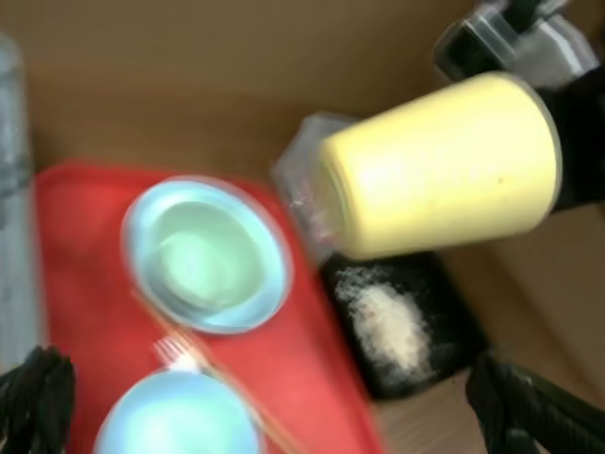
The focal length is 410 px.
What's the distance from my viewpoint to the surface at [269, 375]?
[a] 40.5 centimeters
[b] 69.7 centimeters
a
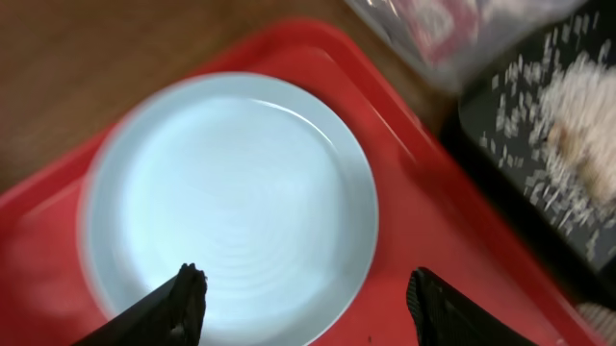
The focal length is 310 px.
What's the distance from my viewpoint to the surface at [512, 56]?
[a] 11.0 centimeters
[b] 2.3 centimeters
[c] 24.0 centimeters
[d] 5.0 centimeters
c
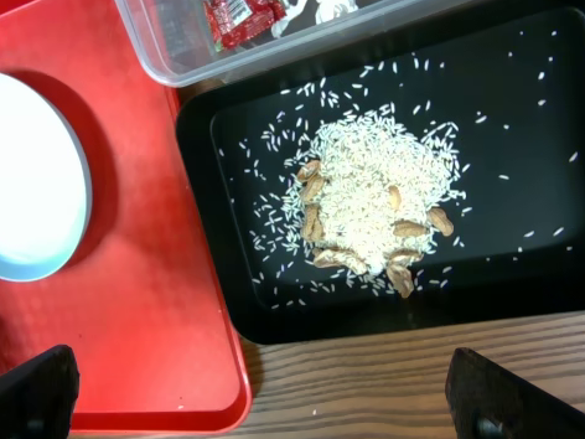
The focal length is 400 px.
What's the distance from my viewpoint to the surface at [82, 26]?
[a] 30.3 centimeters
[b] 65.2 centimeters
a
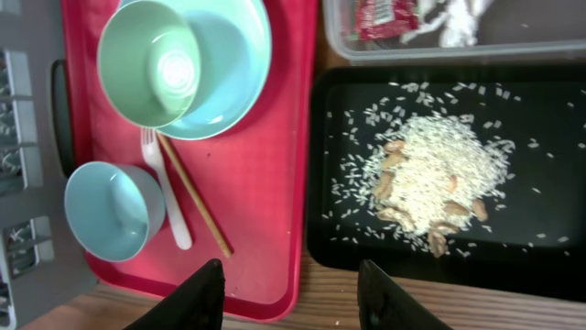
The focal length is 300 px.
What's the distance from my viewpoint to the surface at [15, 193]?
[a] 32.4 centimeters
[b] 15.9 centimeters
a
